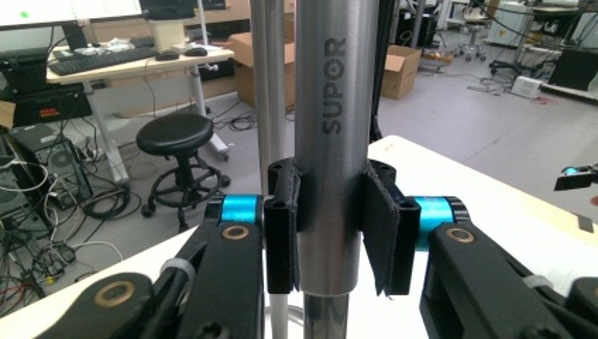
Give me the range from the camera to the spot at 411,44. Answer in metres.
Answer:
I'd estimate 3.51 metres.
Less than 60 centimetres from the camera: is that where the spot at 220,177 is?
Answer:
Nope.
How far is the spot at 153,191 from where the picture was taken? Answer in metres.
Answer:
Approximately 1.40 metres.
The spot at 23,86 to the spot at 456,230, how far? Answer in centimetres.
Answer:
~278 centimetres
